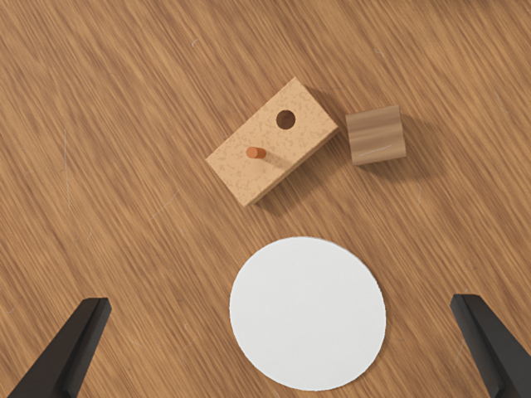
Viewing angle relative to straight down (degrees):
15
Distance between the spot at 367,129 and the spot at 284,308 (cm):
10.7
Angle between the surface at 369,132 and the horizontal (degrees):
0
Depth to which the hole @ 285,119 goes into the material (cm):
1.4
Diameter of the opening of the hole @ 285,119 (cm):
1.0
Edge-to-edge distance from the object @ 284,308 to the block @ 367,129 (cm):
4.2
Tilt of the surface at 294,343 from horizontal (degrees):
0
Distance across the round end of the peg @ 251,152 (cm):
0.5
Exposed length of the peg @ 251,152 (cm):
1.7
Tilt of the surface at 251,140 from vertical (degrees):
90
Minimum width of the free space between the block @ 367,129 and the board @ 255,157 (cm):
0.4
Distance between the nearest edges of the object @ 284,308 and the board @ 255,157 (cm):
2.4
